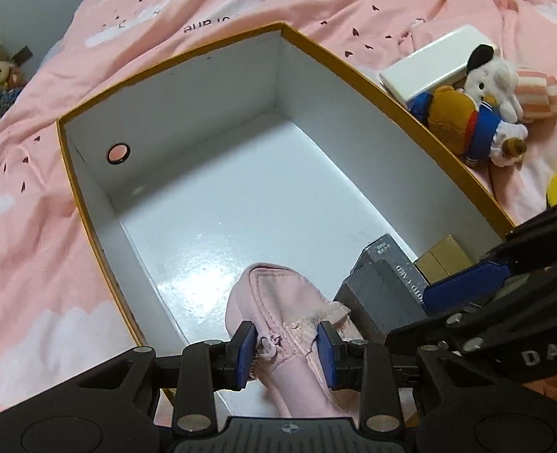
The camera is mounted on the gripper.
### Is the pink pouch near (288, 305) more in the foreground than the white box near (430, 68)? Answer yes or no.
Yes.

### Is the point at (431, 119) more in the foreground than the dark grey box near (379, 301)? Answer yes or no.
No.

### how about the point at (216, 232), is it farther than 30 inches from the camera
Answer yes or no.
No.

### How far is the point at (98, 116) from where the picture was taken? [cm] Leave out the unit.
22.0

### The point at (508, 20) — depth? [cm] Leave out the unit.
30.8

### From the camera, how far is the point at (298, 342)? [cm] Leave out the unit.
14.1

